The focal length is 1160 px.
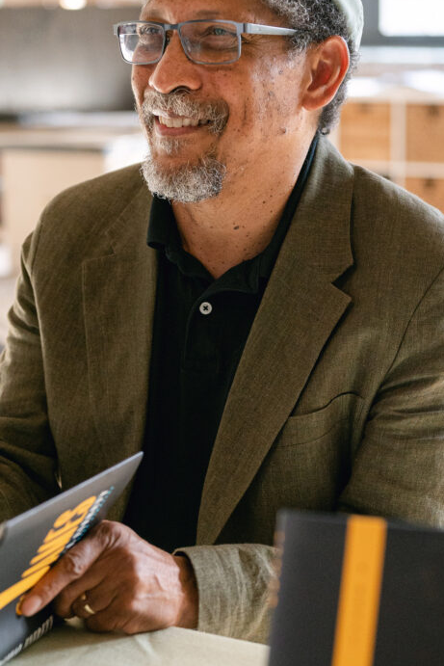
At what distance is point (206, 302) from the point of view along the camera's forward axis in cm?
145

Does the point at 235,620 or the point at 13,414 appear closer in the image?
the point at 235,620

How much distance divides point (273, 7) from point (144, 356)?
44 cm

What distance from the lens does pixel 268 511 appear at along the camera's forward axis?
136cm

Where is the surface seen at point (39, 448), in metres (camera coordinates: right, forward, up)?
(-0.24, 1.49, -0.15)

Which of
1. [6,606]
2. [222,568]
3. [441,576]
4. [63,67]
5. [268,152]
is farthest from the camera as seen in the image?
[63,67]

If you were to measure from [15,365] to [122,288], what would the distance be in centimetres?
18

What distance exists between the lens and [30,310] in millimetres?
1540

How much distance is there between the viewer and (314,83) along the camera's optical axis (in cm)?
148

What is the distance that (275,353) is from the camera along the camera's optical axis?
136cm

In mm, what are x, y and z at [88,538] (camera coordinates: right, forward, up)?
(-126, 1091, -193)

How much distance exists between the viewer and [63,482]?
4.86ft

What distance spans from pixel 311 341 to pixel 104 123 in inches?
154

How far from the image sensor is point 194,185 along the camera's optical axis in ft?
4.57

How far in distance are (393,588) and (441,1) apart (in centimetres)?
675

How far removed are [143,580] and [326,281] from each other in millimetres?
450

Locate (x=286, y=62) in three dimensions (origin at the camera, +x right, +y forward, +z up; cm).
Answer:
(8, 142, 33)

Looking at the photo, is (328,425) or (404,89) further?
(404,89)

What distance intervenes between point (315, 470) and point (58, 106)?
447 cm

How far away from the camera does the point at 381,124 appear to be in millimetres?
6427

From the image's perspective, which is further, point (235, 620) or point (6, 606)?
point (235, 620)

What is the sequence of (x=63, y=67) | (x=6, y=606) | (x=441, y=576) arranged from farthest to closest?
(x=63, y=67)
(x=6, y=606)
(x=441, y=576)

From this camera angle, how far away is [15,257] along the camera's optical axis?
15.1 feet
